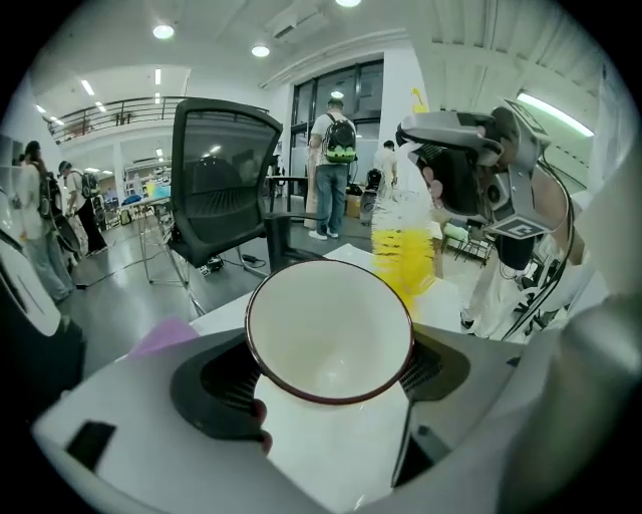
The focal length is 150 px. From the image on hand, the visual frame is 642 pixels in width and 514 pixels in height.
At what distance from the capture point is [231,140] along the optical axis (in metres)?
0.441

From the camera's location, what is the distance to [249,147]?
530 mm

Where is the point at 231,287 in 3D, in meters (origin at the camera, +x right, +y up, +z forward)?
(-0.651, -0.246, 0.968)

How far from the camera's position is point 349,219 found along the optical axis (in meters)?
2.974

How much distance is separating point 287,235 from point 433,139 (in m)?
0.225

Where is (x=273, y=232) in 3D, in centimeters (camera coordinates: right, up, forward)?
(-7.5, 3.2, 22.3)

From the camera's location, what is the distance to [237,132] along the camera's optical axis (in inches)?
17.06

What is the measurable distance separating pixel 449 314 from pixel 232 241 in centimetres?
80.7

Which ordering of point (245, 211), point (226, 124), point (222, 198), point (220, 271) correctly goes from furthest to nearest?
point (220, 271) → point (245, 211) → point (222, 198) → point (226, 124)

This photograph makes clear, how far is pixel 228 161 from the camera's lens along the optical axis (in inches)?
19.51

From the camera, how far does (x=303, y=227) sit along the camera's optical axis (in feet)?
7.521

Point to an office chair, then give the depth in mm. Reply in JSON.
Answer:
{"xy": [217, 176], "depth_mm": 496}

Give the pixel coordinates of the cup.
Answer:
(328, 331)

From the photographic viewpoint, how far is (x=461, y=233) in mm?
2179

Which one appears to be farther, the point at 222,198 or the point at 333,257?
the point at 222,198

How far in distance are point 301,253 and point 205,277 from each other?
1200mm

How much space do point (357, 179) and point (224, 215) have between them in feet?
13.568

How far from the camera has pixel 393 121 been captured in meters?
2.595

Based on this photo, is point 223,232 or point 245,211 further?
point 245,211
